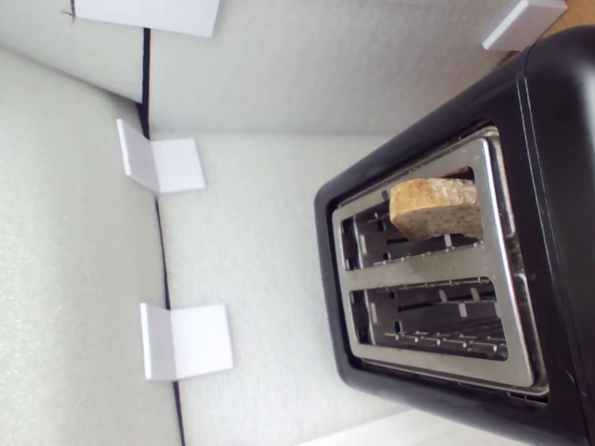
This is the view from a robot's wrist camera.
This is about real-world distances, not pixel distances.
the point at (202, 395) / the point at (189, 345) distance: 0.06m
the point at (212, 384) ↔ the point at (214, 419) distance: 0.04m
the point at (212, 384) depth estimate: 0.58m
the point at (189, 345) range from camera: 0.59m
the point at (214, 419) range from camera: 0.57m
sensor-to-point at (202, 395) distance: 0.58m
